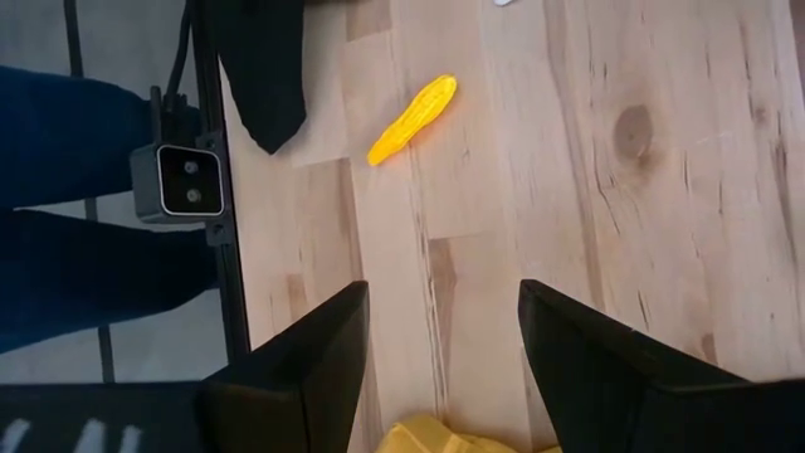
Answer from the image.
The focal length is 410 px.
What side-to-side motion aligns the claw with the yellow corn (cm)?
left 0.1 centimetres
Along the gripper's pointing direction, how far is the fingertip plane from the yellow corn (cm)?
13.4 centimetres
In the hand cam, gripper up or down to aim squarely at the yellow corn?
up
